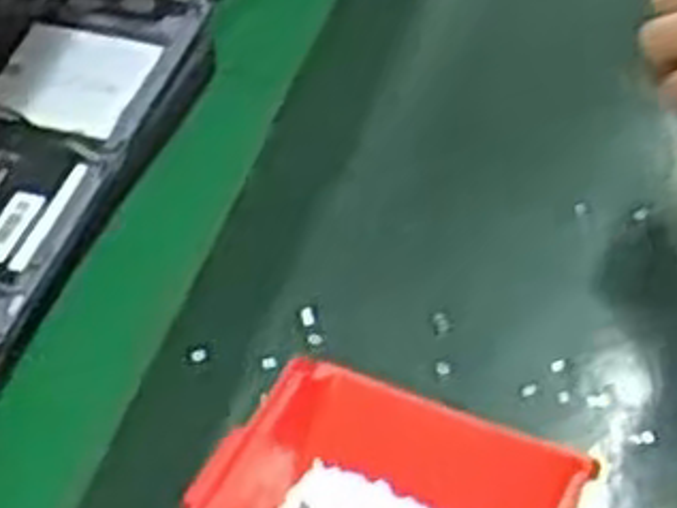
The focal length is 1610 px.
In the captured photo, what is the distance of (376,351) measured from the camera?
72.3 centimetres

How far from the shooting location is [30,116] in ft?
2.629

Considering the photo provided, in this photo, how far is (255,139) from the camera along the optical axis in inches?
31.82

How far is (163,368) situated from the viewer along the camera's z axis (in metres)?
0.692

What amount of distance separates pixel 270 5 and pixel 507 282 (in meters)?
0.248

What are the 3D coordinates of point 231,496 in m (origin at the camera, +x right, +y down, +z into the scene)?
(-0.040, 0.090, 0.592)

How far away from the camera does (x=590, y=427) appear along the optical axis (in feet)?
2.186

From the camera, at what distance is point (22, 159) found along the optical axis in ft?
2.556

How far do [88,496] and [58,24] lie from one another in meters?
0.328

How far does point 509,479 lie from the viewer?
617mm

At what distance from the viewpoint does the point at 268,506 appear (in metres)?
0.623

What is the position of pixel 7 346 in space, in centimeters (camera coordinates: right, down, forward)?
(-14.3, 4.0, 68.8)

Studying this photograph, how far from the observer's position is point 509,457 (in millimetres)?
616

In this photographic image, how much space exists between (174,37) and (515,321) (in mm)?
258

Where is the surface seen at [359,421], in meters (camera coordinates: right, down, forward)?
(0.008, 0.065, 0.626)
